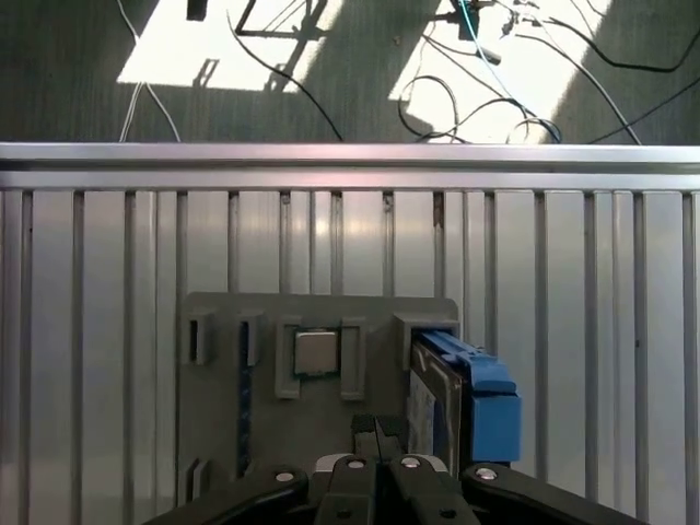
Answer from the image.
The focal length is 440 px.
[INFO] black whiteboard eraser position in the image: not in this picture
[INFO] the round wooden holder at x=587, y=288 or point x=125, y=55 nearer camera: not in this picture
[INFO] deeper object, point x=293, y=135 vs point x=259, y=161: point x=293, y=135
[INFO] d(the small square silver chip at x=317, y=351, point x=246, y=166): 15 cm
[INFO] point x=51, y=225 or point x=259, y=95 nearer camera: point x=51, y=225
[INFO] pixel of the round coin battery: round coin battery not visible
